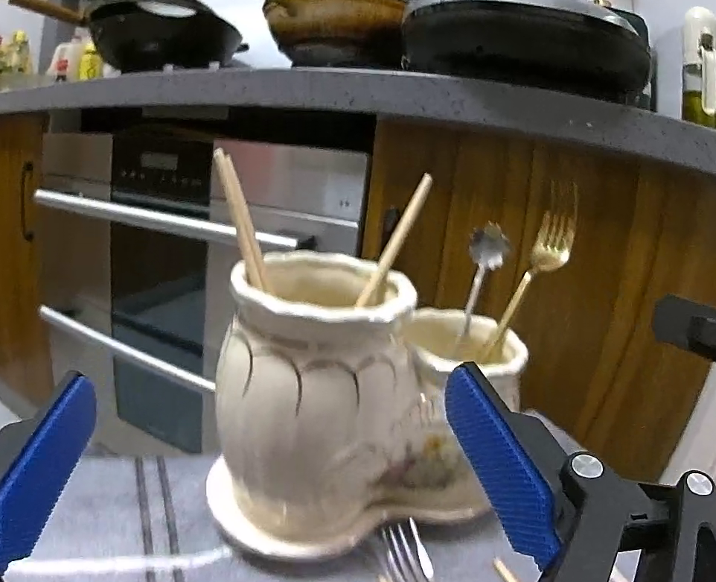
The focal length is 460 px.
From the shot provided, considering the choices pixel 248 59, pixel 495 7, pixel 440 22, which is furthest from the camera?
pixel 248 59

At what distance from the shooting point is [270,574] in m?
0.208

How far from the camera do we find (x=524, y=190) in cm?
43.2

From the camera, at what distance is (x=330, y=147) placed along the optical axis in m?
0.518

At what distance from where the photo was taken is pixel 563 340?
454mm

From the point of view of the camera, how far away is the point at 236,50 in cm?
92.2

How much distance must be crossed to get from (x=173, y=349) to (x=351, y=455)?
1.683ft

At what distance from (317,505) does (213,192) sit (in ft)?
1.444

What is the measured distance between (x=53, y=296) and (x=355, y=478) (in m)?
0.748

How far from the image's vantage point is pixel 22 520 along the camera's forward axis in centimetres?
5.9

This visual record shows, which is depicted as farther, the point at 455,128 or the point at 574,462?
the point at 455,128

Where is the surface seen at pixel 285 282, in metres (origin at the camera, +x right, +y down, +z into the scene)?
(-0.037, -0.004, 0.230)

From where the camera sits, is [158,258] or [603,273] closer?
[603,273]

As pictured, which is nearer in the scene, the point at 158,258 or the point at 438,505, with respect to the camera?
the point at 438,505

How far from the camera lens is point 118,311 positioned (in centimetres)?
65.1

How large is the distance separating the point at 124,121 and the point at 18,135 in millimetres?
219

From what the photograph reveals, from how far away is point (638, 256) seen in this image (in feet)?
1.337

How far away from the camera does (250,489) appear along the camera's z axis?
20.7cm

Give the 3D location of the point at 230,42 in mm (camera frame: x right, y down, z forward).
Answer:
(-265, -544, 873)

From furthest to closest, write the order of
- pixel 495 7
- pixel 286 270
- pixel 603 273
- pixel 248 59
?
1. pixel 248 59
2. pixel 603 273
3. pixel 495 7
4. pixel 286 270

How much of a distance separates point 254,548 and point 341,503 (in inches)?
2.04

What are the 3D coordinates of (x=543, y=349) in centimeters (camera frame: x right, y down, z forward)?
(20.1, 6.5, 46.4)

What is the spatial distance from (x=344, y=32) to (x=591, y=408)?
61.5 cm
